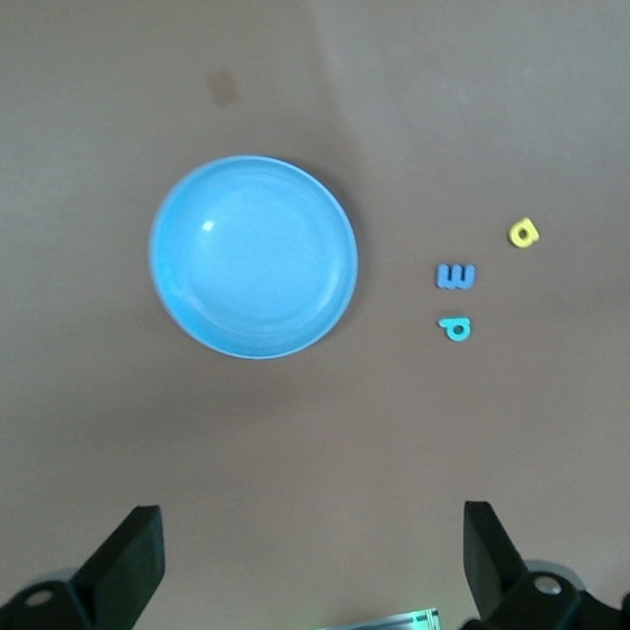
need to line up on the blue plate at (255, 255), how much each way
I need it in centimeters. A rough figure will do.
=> Left: 8 cm, up: 10 cm.
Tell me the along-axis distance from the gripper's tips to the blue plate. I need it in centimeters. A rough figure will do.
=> 36 cm.
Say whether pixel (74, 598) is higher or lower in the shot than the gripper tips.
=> Lower.
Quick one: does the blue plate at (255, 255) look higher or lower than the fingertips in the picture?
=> Higher.
